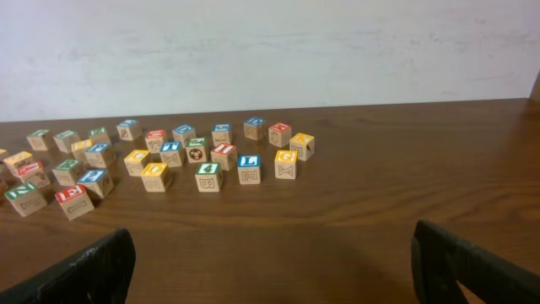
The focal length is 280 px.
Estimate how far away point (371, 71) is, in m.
0.581
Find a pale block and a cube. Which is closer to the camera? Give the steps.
Pale block: pixel (137, 160), depth ~ 41.4 cm
Cube: pixel (208, 174), depth ~ 37.2 cm
Comparison: 37.2 < 41.4
Answer: cube
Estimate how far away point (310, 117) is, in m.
0.576
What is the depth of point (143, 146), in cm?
51.0
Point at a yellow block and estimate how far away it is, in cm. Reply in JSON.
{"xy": [285, 156], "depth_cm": 39.5}
